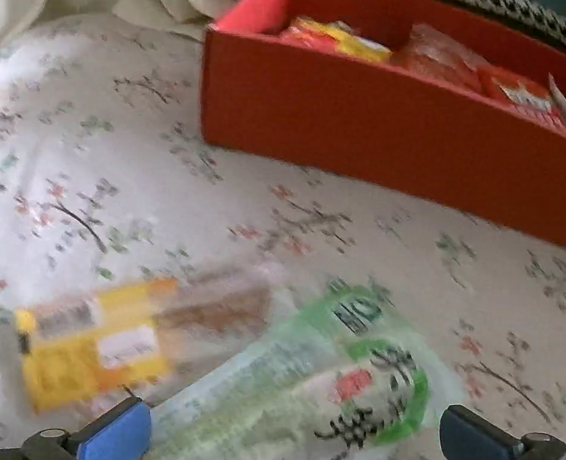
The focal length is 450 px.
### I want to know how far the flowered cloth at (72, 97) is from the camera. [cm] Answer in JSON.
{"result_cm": 27.2}

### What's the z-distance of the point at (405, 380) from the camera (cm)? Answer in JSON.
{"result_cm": 15.5}

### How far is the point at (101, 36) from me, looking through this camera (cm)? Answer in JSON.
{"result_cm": 33.6}

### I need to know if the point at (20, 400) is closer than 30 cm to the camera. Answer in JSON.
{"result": true}

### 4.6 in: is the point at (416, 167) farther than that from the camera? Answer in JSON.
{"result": true}

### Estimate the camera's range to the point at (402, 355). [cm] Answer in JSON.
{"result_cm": 16.2}

